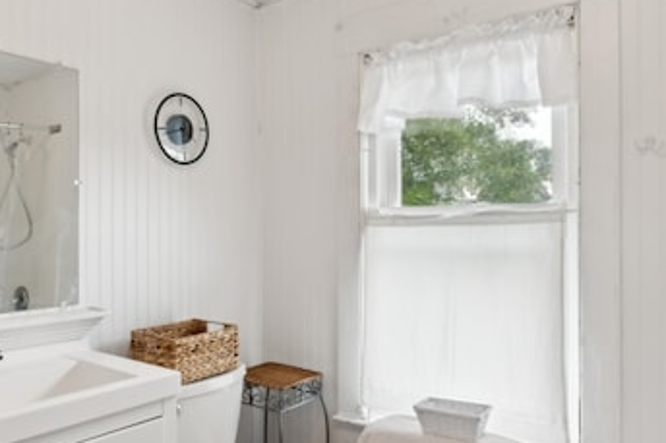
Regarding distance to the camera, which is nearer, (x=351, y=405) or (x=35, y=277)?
(x=35, y=277)

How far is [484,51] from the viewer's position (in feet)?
6.69

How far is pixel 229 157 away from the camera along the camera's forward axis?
2.48 m

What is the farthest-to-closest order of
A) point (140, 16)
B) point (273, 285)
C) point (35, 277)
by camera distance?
point (273, 285), point (140, 16), point (35, 277)

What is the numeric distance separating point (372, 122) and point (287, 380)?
1079mm

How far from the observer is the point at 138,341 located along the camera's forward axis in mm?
1873

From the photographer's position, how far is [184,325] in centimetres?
214

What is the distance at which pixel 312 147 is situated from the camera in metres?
2.44

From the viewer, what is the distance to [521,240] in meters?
1.98

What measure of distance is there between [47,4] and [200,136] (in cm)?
75

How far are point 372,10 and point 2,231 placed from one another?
63.7 inches

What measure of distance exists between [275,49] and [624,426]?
1.99m

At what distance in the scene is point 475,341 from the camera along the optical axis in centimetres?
204

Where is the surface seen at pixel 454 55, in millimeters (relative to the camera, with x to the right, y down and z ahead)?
(421, -593, 2095)

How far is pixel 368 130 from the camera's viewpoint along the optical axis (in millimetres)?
2250

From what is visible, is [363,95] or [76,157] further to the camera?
[363,95]

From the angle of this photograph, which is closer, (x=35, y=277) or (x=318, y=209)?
(x=35, y=277)

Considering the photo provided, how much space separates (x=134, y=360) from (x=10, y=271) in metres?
0.49

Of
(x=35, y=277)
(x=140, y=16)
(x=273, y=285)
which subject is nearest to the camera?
(x=35, y=277)

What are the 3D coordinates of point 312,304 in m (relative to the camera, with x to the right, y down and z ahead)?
(-0.10, 0.37, 2.43)

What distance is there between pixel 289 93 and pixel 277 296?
92 centimetres

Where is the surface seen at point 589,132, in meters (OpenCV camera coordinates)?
(0.79, -0.28, 1.87)

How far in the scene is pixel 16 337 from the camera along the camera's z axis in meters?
1.62
